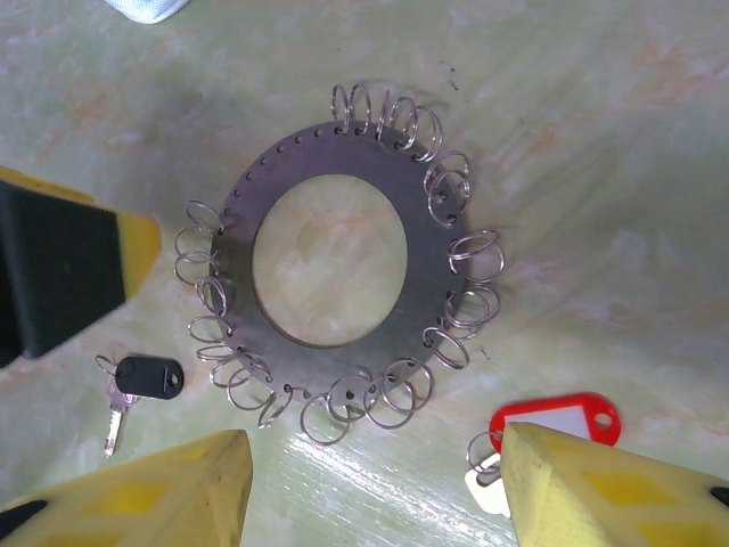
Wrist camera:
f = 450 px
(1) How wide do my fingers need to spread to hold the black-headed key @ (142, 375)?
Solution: 23 mm.
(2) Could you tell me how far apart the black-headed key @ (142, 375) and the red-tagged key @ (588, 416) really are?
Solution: 231 mm.
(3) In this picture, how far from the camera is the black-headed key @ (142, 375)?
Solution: 255 mm.
